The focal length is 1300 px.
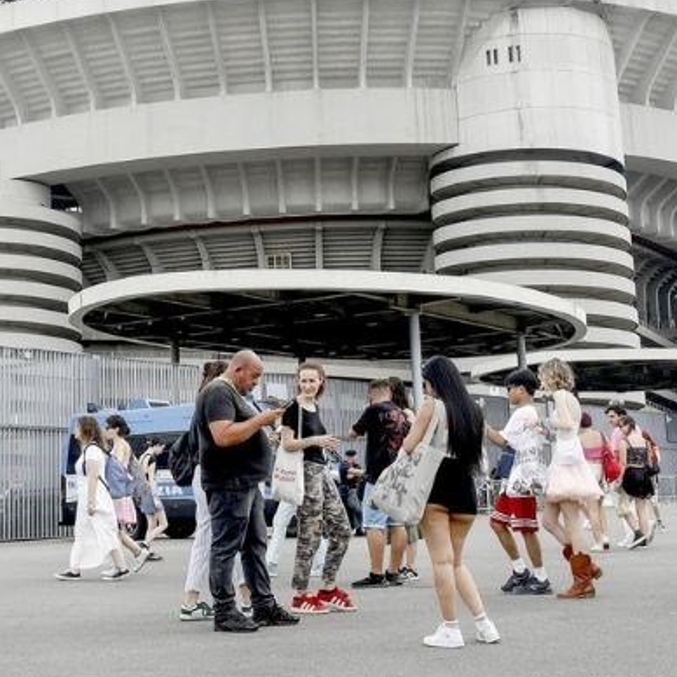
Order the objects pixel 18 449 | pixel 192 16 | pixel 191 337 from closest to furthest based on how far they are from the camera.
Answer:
pixel 18 449, pixel 191 337, pixel 192 16

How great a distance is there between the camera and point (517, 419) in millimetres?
11896

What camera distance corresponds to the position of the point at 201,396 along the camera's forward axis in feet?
28.8

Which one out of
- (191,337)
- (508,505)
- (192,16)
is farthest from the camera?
(192,16)

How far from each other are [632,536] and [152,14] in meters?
25.7

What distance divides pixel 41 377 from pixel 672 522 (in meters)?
11.8

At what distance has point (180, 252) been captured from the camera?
43726mm

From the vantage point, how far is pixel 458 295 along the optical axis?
24053mm

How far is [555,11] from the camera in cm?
3752

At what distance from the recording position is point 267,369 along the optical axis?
3381 centimetres

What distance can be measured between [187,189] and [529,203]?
36.4 ft

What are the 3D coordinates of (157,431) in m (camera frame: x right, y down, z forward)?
(-3.10, 1.59, 22.44)

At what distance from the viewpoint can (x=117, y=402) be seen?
77.9 ft

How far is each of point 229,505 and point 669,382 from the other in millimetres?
36182

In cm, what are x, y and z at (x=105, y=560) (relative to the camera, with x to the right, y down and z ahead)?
(-254, 241, 1438)

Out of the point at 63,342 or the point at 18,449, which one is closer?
the point at 18,449

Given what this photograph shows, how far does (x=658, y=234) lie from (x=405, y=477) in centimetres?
4139

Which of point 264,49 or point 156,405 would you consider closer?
point 156,405

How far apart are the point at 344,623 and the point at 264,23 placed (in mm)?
30568

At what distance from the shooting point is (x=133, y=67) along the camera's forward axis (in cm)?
3886

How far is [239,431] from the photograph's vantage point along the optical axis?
8438 mm

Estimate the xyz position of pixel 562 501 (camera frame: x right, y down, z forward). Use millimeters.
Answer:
(1769, 1281, 10484)

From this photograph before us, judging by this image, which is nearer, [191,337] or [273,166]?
[191,337]
